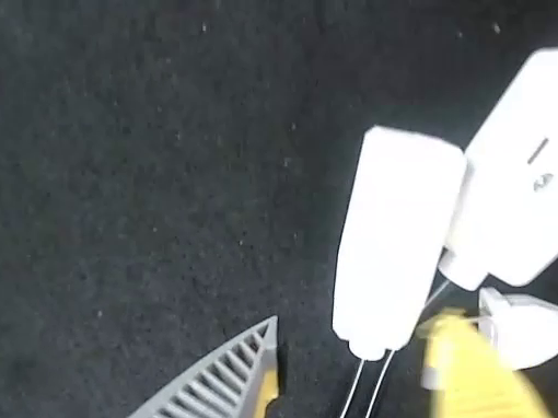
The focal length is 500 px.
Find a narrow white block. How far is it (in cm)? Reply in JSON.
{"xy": [396, 241], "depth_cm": 11.0}
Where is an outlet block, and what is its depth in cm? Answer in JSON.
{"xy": [549, 165], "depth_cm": 11.1}
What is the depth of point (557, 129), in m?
0.108
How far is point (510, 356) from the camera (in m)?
0.135
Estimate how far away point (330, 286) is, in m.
0.141
